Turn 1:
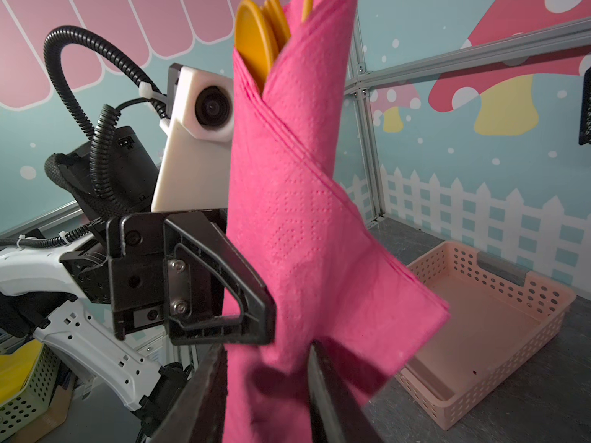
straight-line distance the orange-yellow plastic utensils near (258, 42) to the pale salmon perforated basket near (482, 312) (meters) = 0.635
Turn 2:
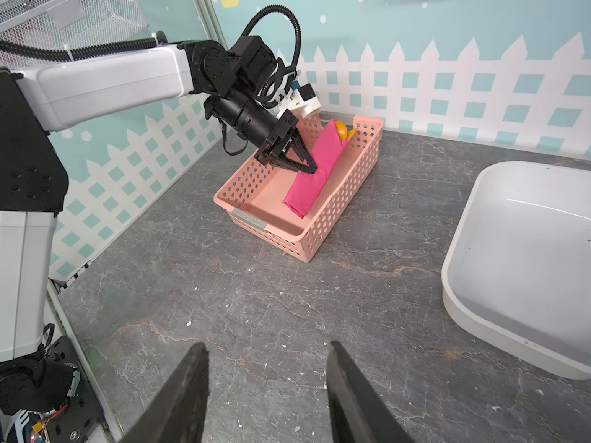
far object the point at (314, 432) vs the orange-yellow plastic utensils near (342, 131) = orange-yellow plastic utensils near (342, 131)
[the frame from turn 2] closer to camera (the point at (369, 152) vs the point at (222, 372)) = point at (222, 372)
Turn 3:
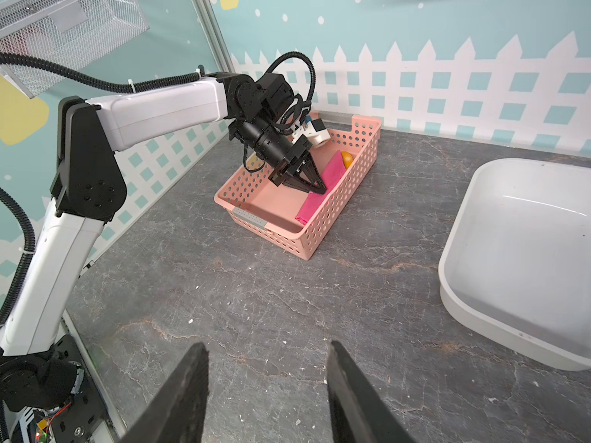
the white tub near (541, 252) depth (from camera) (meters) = 0.384
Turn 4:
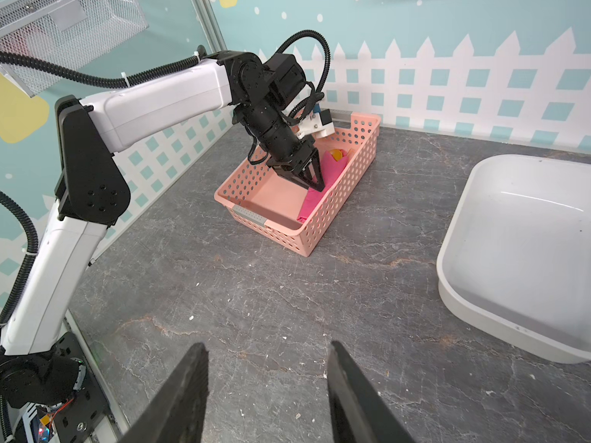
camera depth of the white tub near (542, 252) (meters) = 0.382
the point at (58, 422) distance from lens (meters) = 0.365
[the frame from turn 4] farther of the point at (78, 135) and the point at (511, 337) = point at (511, 337)
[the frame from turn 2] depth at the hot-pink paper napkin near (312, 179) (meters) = 0.470
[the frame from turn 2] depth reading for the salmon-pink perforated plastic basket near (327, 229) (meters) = 0.455
